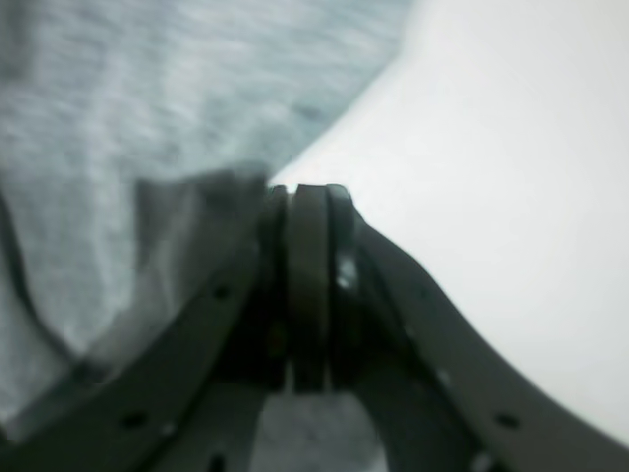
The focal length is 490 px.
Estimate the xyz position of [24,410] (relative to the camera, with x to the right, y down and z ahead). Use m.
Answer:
(-0.078, 0.047, 0.136)

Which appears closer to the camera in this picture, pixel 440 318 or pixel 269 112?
pixel 440 318

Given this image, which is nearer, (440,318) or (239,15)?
(440,318)

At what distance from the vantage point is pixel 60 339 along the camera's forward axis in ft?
0.450

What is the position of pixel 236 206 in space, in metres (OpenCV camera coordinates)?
(-0.021, -0.008, 0.135)

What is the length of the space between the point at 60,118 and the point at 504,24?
0.125m

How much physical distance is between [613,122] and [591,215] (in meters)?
0.030

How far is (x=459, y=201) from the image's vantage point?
0.149m

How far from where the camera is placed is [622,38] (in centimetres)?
14.6

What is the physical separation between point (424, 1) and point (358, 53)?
24 mm

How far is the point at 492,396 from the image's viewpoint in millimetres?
60

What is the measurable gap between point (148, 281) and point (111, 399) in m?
0.074

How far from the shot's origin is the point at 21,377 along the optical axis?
0.448 ft

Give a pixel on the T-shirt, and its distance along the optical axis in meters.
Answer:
(2,106), 0.130 meters

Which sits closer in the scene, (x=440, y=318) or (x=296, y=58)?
(x=440, y=318)

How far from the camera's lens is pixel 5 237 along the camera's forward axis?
0.134 metres

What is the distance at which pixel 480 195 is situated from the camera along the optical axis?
5.87 inches

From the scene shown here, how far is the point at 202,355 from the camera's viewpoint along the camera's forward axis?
0.231ft
